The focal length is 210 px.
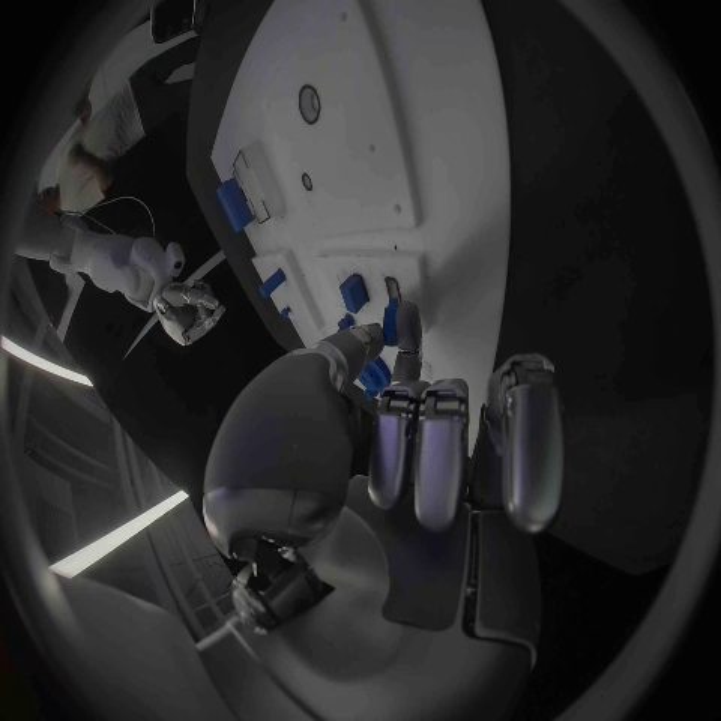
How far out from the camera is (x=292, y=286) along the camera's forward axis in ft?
0.890

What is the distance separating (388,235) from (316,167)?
6.6 centimetres

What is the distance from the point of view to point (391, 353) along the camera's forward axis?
0.738 ft

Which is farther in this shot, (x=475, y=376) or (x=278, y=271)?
(x=278, y=271)

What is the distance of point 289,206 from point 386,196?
134mm

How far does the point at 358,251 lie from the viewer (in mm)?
156

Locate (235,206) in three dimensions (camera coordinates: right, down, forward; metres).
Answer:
(-0.175, -0.169, 0.218)

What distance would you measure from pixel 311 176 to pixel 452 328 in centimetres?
13.9

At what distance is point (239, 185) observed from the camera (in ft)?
0.668

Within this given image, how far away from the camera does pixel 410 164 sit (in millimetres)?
87

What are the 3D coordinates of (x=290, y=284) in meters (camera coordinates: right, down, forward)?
(-0.103, -0.087, 0.273)

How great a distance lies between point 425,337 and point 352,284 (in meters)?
0.070

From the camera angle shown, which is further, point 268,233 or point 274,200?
point 268,233

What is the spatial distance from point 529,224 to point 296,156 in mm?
161

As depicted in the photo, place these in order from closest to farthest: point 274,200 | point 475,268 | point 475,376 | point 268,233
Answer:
point 475,268 → point 475,376 → point 274,200 → point 268,233

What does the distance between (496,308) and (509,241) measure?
0.034 meters

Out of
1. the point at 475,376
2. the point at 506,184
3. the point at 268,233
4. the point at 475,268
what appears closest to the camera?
the point at 506,184

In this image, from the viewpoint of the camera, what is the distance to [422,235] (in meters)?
0.113

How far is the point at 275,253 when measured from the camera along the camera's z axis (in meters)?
0.255

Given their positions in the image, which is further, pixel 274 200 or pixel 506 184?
pixel 274 200

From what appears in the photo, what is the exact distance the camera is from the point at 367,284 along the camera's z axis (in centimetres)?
16.6

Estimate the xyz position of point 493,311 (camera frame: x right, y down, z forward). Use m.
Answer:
(0.078, -0.024, 0.109)

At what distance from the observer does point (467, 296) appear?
116 mm
